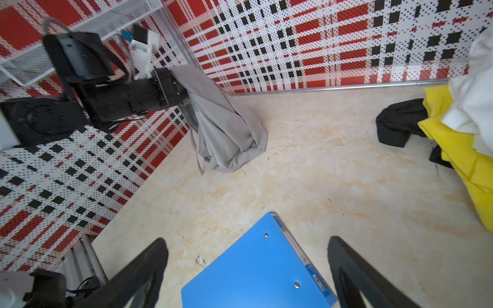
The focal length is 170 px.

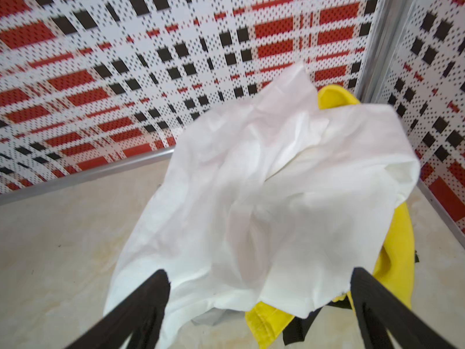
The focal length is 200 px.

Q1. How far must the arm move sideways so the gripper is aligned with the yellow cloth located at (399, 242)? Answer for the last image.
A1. right 4.3in

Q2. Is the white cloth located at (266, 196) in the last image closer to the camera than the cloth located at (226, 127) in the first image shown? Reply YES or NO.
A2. YES

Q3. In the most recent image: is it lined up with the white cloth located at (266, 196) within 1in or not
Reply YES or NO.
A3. YES

